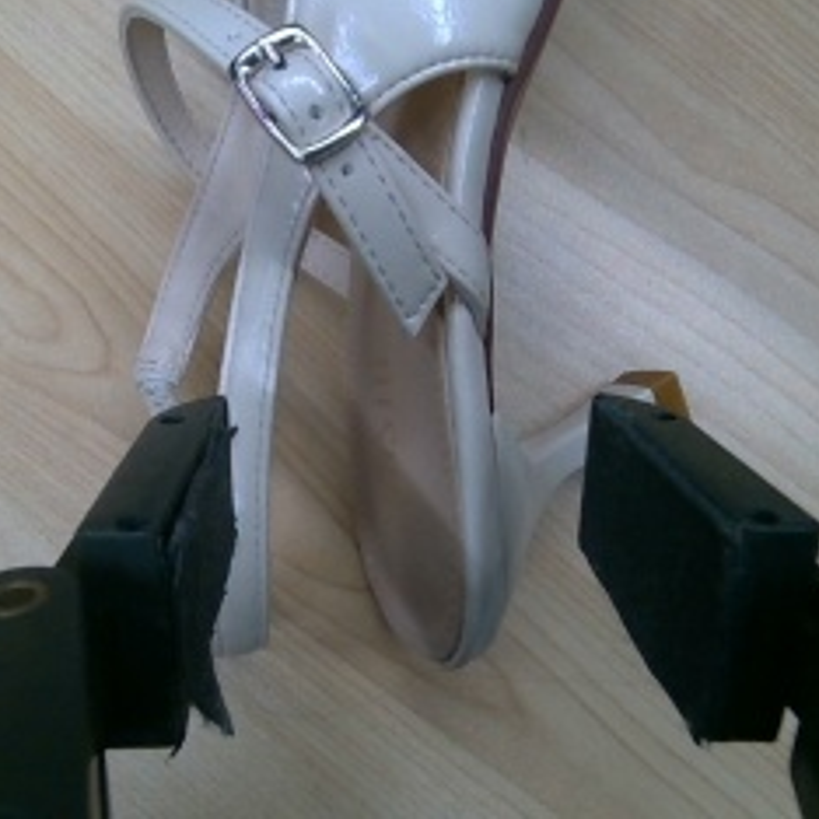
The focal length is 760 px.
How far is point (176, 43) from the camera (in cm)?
17.8
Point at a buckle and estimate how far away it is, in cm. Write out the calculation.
Position in the image: (288, 40)
Endpoints: (257, 39), (339, 148)
Size in the image = √((339 - 257)² + (148 - 39)²) = 136 px
Real size ≈ 1.8 cm
Depth = focal length × real size / size in the image = 760 × 1.8 / 136 = 10.1 cm
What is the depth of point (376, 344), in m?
0.136
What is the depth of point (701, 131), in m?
0.179
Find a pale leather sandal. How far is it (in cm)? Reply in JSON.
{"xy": [390, 47], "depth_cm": 10.9}
